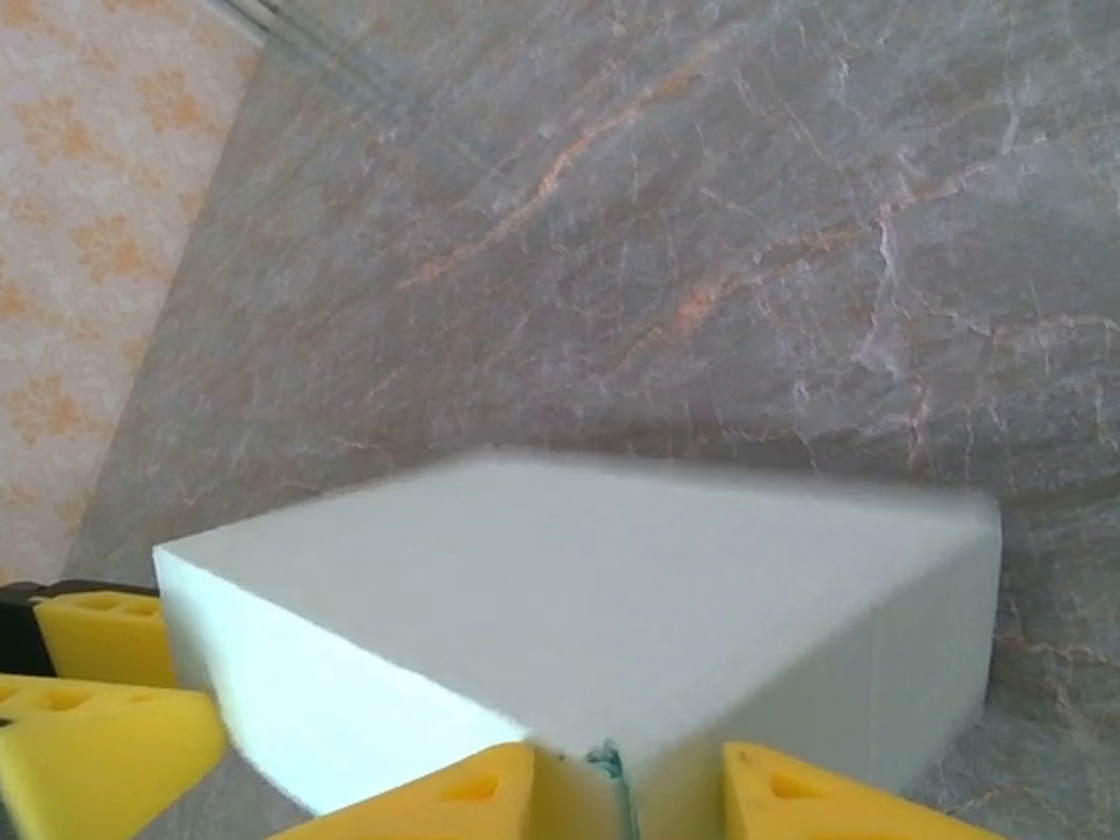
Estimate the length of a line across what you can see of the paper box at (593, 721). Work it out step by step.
Real size ≈ 14.6 cm
Endpoints: (216, 695), (943, 747)
Apparent size = √((943 − 216)² + (747 − 695)²) = 729 px
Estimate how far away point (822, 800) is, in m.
0.077
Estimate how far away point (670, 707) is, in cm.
9.2
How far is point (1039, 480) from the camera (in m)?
0.167
